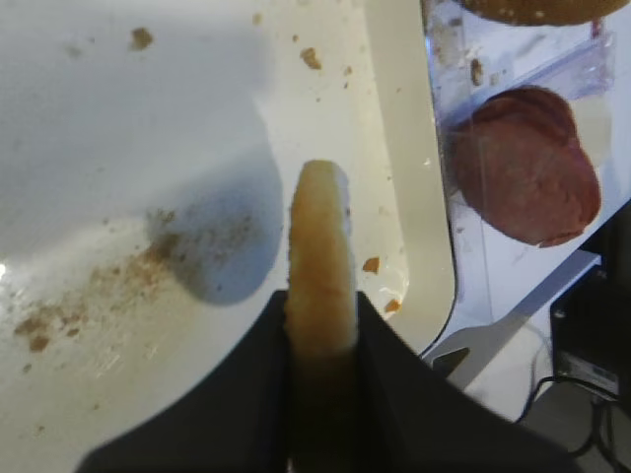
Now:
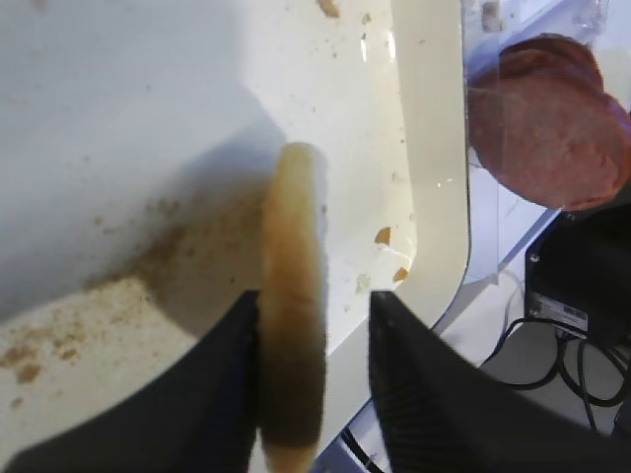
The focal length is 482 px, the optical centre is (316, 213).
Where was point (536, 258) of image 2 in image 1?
[562, 314]
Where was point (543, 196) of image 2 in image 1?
[522, 232]
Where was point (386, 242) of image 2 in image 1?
[375, 272]
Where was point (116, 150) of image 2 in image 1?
[123, 166]
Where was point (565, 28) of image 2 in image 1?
[561, 83]
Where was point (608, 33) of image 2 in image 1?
[617, 89]
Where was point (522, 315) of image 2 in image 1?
[550, 374]
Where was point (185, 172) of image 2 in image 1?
[180, 189]
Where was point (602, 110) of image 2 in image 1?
[560, 149]
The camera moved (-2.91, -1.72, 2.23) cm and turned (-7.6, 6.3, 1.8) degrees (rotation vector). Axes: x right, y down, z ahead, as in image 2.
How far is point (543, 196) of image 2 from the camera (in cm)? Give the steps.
Same point in image 1: (522, 232)
Lens distortion: small
Corrected for the turn = (522, 232) rotated by (7.6, -6.3, -1.8) degrees = (462, 163)
Shift in x = 462 − 543 = -81 px
Pixels from centre = 462 − 316 = 146 px
Depth = (focal length × move right − pixels from centre × move ahead) / shift = (482 × (-2.91) − 146 × 2.23) / (-81) = (-1402.62 − 325.58) / (-81) = -1728.2 / (-81) = 21.3 cm
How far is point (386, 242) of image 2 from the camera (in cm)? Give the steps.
Same point in image 1: (375, 272)
Lens distortion: small
Corrected for the turn = (375, 272) rotated by (7.6, -6.3, -1.8) degrees = (322, 206)
Shift in x = 322 − 386 = -64 px
Pixels from centre = 322 − 316 = 6 px
Depth = (focal length × move right − pixels from centre × move ahead) / shift = (482 × (-2.91) − 6 × 2.23) / (-64) = (-1402.62 − 13.38) / (-64) = -1416 / (-64) = 22.1 cm
